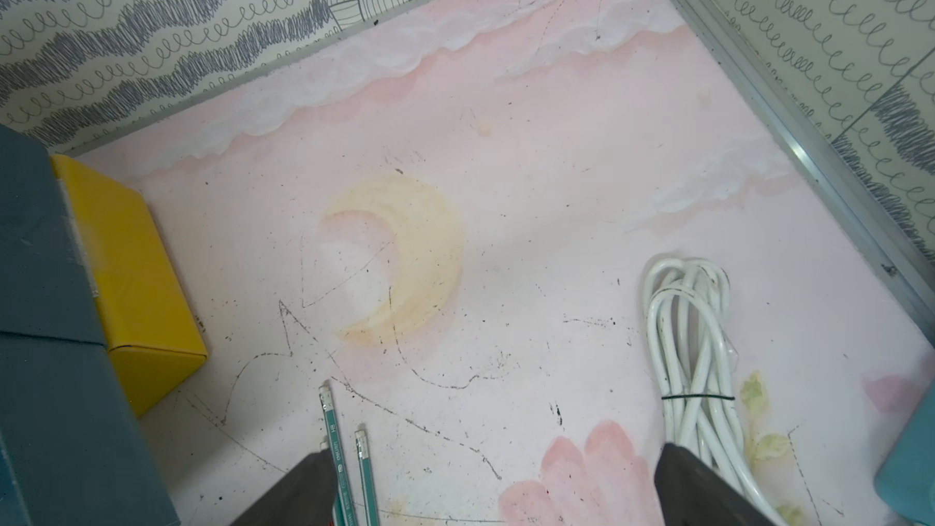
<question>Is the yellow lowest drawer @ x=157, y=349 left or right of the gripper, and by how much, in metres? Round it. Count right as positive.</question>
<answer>-0.25</answer>
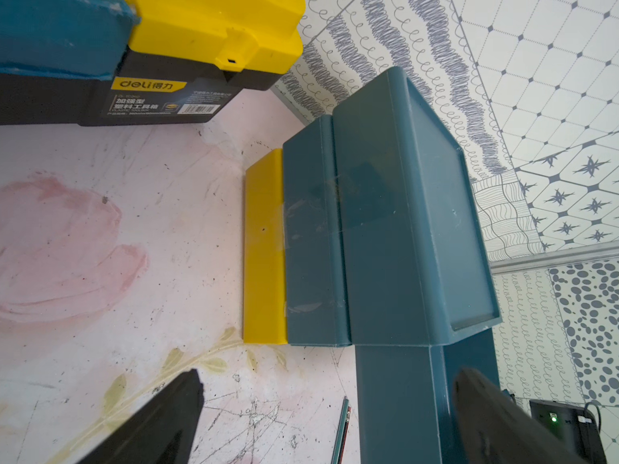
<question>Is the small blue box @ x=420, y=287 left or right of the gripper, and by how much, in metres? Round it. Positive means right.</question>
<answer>+0.06</answer>
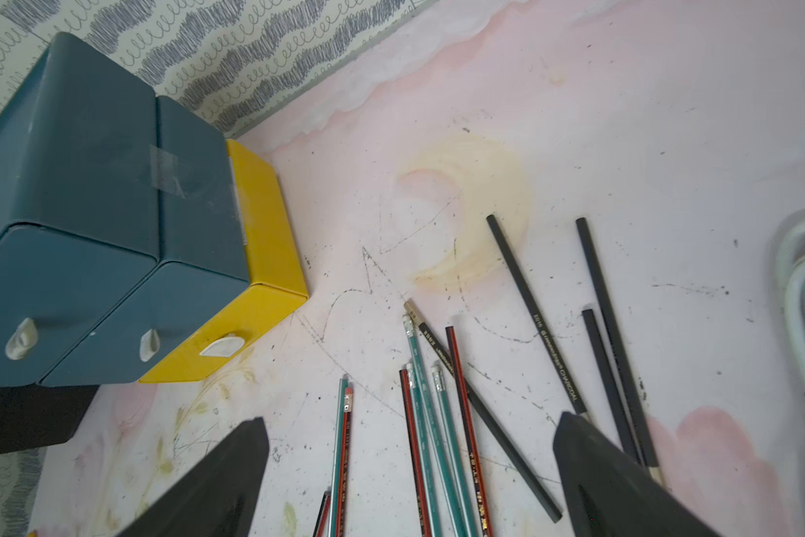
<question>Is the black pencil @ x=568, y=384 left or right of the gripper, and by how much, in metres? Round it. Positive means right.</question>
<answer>+0.11</answer>
